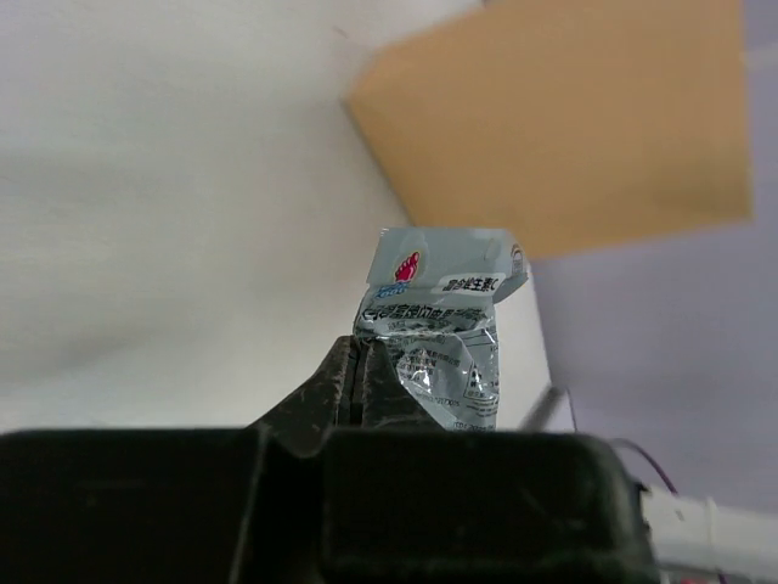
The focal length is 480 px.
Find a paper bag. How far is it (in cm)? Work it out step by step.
Position in the image: (576, 124)
Edge pixels: (364, 136), (745, 118)
Size in pixels = sqrt((745 - 364)^2 + (136 - 118)^2) = 381 px
Actual size: about 27.2 cm
Depth = focal length * actual size / size in pixels = 480 * 27.2 / 381 = 34.3 cm
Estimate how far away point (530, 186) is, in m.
0.40
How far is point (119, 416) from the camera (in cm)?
23.3
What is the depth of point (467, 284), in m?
0.16
